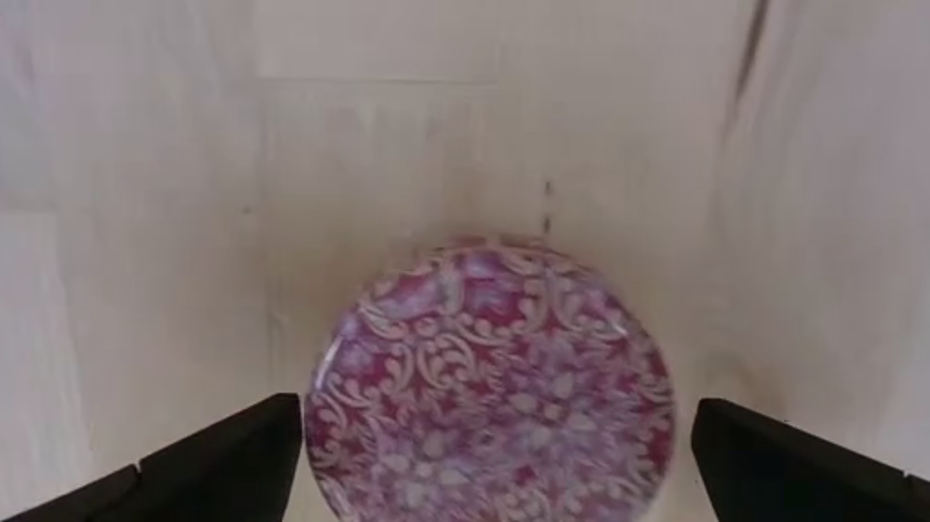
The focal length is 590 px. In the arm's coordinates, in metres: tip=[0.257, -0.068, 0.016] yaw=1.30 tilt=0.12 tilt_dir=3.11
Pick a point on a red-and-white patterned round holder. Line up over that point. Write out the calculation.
Red-and-white patterned round holder: pixel (488, 413)
Where the gripper would land: (494, 421)
Offset right in the image ≈ -0.002 m
Offset up in the image ≈ 0.007 m
Image right, in the arm's axes = (cos(yaw), sin(yaw)) = (cos(1.30), sin(1.30)) = (0.267, 0.964)
Image up, in the arm's axes = (-sin(yaw), cos(yaw)) = (-0.964, 0.267)
Move = offset right · image right + offset up · image up = -0.002 · (0.267, 0.964) + 0.007 · (-0.964, 0.267) = (-0.007, 0.000) m
Goal = tip + move = (0.257, -0.068) + (-0.007, 0.000) = (0.250, -0.068) m
Distance to move = √((-0.007)² + 0.000²) = 0.007 m
Already lined up (within 0.02 m)? 0.007 < 0.02, so yes
